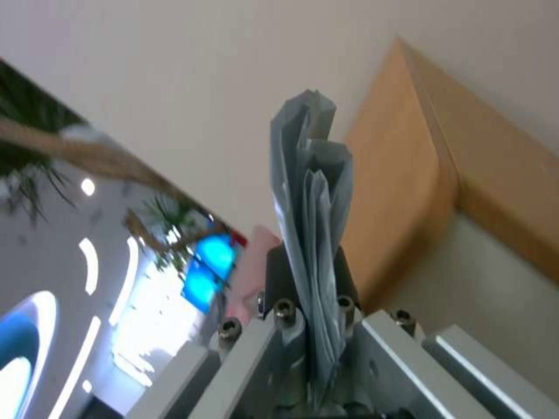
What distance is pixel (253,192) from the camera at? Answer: ~61.4 cm.
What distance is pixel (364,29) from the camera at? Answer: ~44.6 cm.
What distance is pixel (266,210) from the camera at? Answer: ~62.2 cm.
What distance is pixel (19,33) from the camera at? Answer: ~60.4 cm.
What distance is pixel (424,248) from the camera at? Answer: ~15.8 cm.
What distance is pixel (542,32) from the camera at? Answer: ~39.8 cm.
